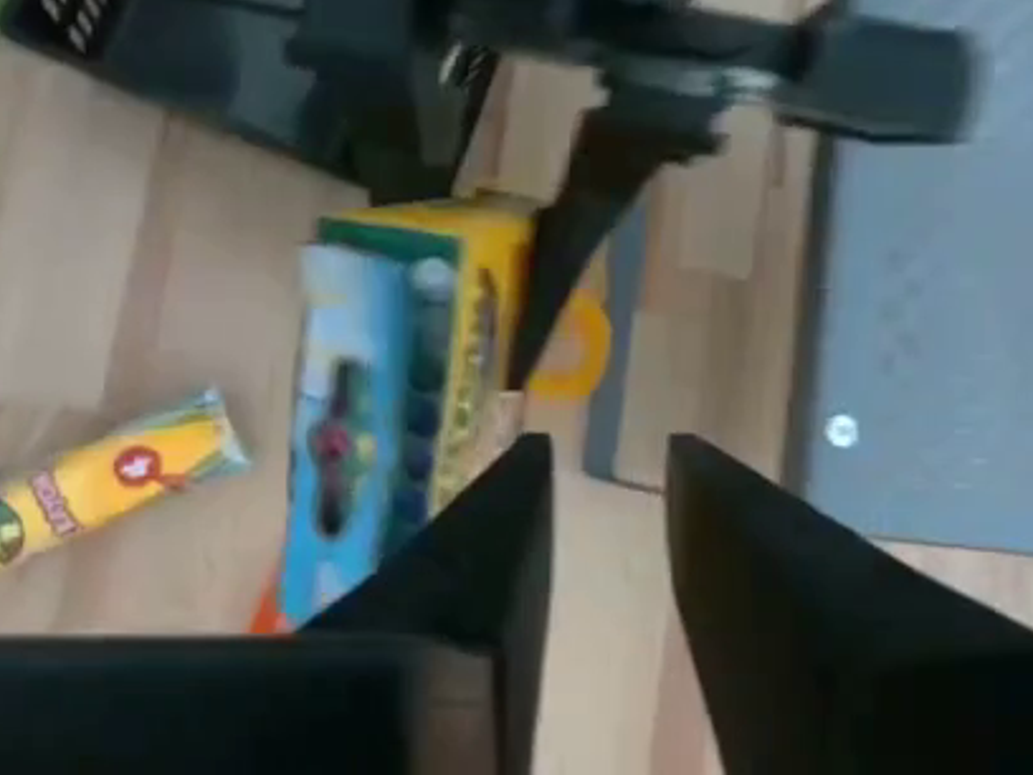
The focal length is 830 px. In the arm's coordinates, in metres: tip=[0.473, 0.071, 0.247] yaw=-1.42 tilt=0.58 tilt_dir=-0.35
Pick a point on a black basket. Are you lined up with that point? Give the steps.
Black basket: at (170, 39)
Spot straight below the gripper: (386, 449)
Offset right in the image ≈ -0.094 m
Offset up in the image ≈ 0.162 m
Image right, in the arm's axes = (cos(yaw), sin(yaw)) = (cos(-1.42), sin(-1.42)) = (0.150, -0.989)
Image up, in the arm's axes = (-sin(yaw), cos(yaw)) = (0.989, 0.150)
Move = offset right × image right + offset up × image up = -0.094 × (0.150, -0.989) + 0.162 × (0.989, 0.150) = (0.146, 0.117) m
Goal = tip + move = (0.473, 0.071) + (0.146, 0.117) = (0.619, 0.188) m
Distance to move = √(0.146² + 0.117²) = 0.187 m
Lined up (within 0.02 m)? 0.187 ≥ 0.02, so no
